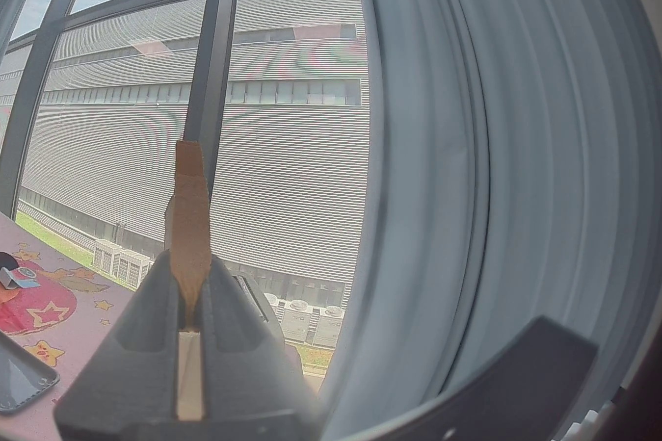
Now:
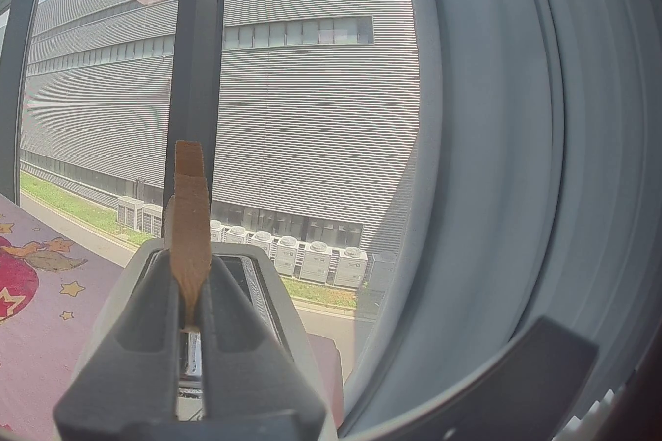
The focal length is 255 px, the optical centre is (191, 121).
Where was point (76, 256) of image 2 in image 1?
[100, 282]
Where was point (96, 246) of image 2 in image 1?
hidden
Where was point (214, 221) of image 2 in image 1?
hidden
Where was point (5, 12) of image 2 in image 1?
[26, 47]
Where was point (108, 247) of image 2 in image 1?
hidden
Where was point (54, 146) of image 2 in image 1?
[60, 185]
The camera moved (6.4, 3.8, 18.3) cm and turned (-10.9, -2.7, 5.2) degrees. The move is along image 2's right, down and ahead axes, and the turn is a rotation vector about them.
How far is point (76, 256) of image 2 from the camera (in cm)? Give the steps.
In image 1: (100, 282)
Lens distortion: too large to triangulate
Depth ≈ 45.4 cm
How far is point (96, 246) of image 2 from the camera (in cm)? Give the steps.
In image 1: hidden, so can't triangulate
Depth ≈ 103.6 cm
